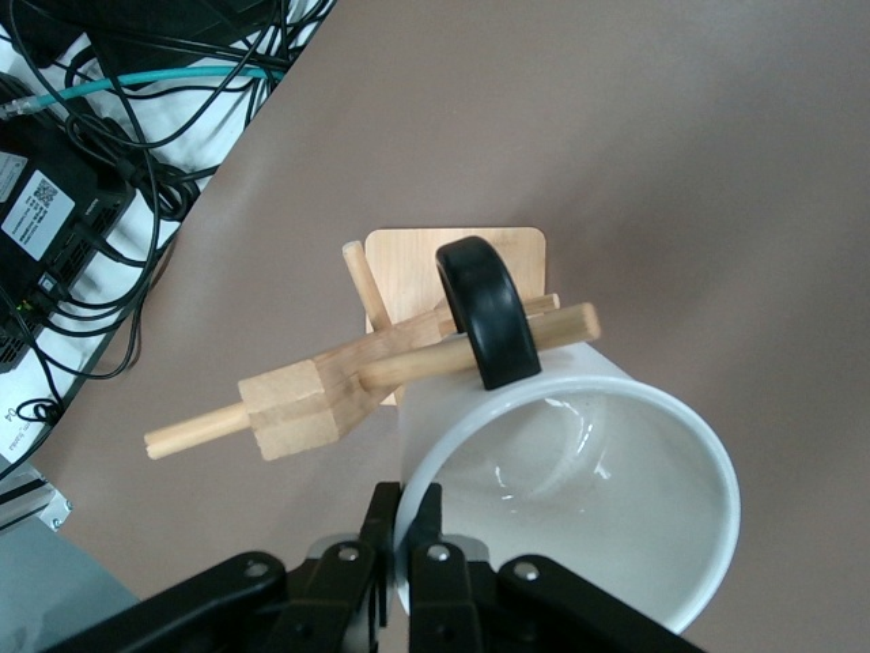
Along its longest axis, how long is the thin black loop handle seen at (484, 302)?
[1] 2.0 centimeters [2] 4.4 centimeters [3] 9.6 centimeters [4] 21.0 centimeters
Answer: 2
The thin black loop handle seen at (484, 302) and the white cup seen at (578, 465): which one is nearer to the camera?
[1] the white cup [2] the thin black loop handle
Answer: 2
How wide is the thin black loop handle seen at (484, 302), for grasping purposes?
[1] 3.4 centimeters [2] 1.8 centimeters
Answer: 2
